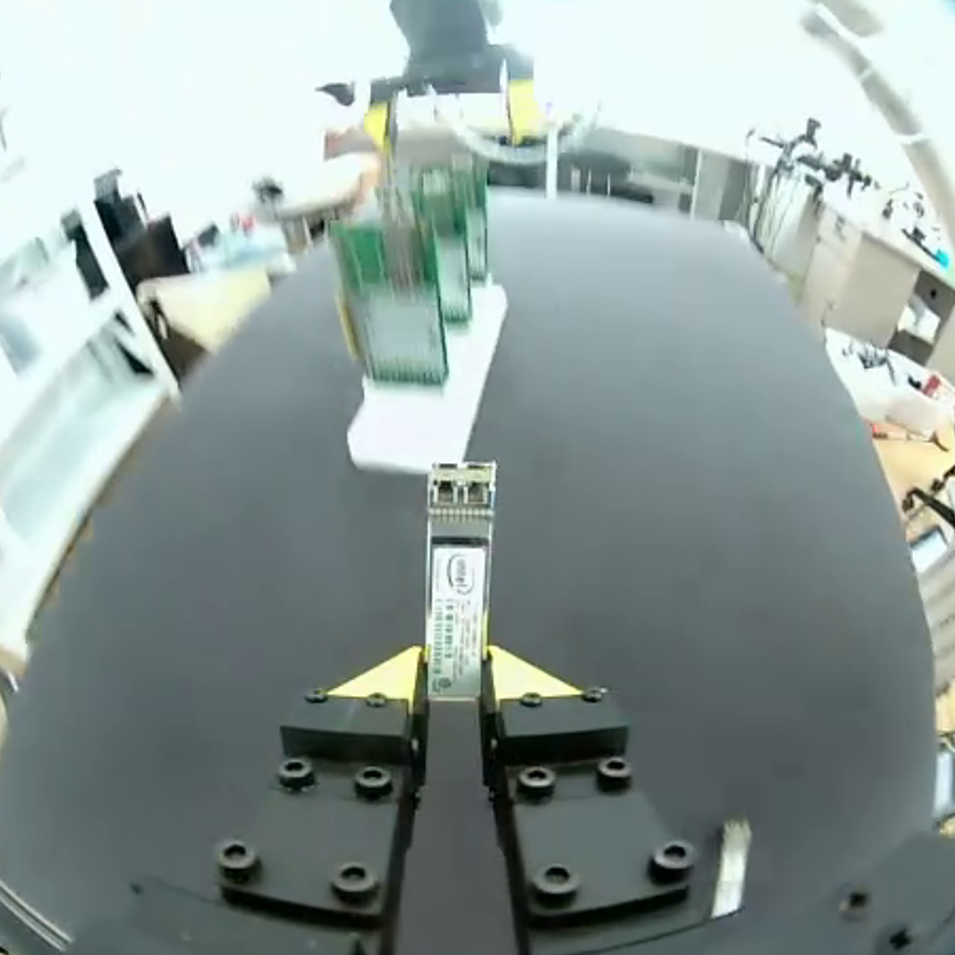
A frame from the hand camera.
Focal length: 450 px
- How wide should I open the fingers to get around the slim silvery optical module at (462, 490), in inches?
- 0.5 inches.
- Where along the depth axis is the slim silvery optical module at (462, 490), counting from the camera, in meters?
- 0.098 meters.
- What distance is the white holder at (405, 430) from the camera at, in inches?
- 12.4 inches.
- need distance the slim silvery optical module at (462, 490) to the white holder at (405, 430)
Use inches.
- 8.8 inches.
